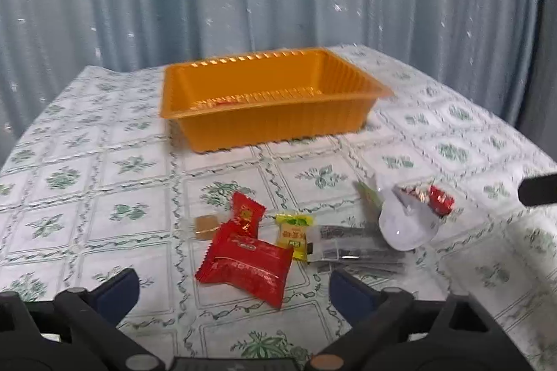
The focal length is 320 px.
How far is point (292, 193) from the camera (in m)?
0.309
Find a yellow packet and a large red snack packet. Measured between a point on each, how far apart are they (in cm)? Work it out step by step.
Yellow packet: at (293, 224), depth ~ 26.1 cm
Large red snack packet: at (246, 263), depth ~ 21.4 cm
Gap in the image plane ~ 4.7 cm
Depth gap = 26.1 - 21.4 = 4.7 cm
Distance = sqrt(gap in the image plane**2 + depth gap**2) = sqrt(4.7**2 + 4.7**2) = 6.6 cm
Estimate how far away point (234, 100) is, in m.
0.490
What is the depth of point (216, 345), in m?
0.193
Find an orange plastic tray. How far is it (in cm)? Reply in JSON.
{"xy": [274, 106], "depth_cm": 32.8}
